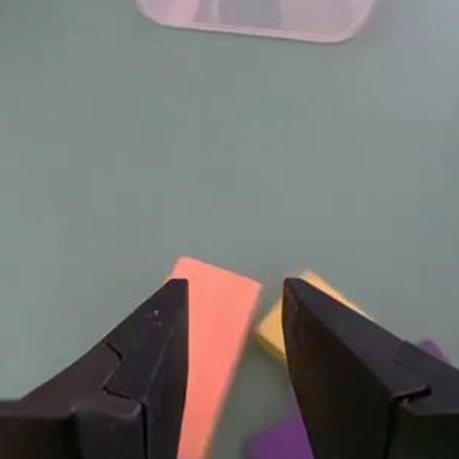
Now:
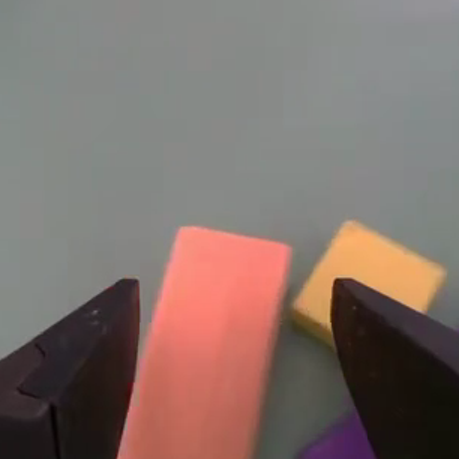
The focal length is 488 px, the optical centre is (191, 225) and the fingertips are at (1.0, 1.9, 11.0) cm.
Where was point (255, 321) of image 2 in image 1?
[229, 338]
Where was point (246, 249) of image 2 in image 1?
[227, 281]
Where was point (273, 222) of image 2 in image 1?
[247, 262]
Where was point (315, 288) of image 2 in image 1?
[274, 319]
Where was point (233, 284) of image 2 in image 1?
[215, 308]
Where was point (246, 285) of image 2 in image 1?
[224, 311]
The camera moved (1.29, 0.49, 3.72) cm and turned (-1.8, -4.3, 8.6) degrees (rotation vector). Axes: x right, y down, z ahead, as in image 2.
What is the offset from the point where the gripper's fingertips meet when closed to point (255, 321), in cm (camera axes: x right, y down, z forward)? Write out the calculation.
Match in image 1: (229, 338)
Lens distortion: small
Without the rotation = (229, 338) rotated by (1.8, 4.3, -8.6) degrees = (281, 313)
Parallax in x = 281 - 255 = 26 px
Pixels from centre = 281 - 191 = 90 px
Depth = (focal length * move right - pixels from centre * move ahead) / parallax = (488 * 1.29 - 90 * 3.72) / 26 = (629.52 - 334.8) / 26 = 294.72 / 26 = 11.3 cm
Right of the camera = (x - centre x) * depth / focal length = (255 - 191) * 11.3 / 488 = 1.5 cm
Down from the camera = (y - centre y) * depth / focal length = (321 - 225) * 11.3 / 488 = 2.2 cm
Offset = (right, down, depth) - fingertips = (1.5, 2.2, 11.3) - (1.0, 1.9, 11.0) = (0.5, 0.3, 0.3) cm
Between the fingers? yes
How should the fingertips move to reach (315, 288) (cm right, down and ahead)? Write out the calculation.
Match in image 1: (274, 319)
Lens distortion: small
Without the rotation = (274, 319) rotated by (1.8, 4.3, -8.6) degrees = (324, 288)
Parallax in x = 324 - 315 = 9 px, too small to triangulate
Depth by eye ≈ 12.7 cm
Right of the camera = (x - centre x) * depth / focal length = (315 - 191) * 12.7 / 488 = 3.2 cm
Down from the camera = (y - centre y) * depth / focal length = (288 - 225) * 12.7 / 488 = 1.6 cm
Offset = (right, down, depth) - fingertips = (3.2, 1.6, 12.7) - (1.0, 1.9, 11.0) = (2.2, -0.3, 1.7) cm
Between the fingers? no
